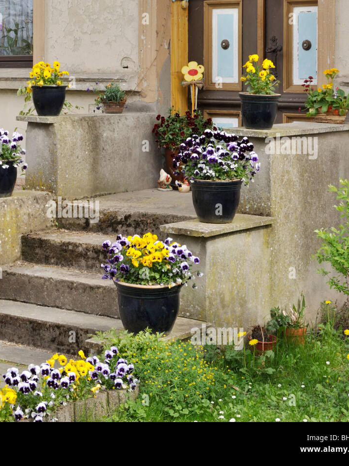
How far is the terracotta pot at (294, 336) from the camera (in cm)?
646.1
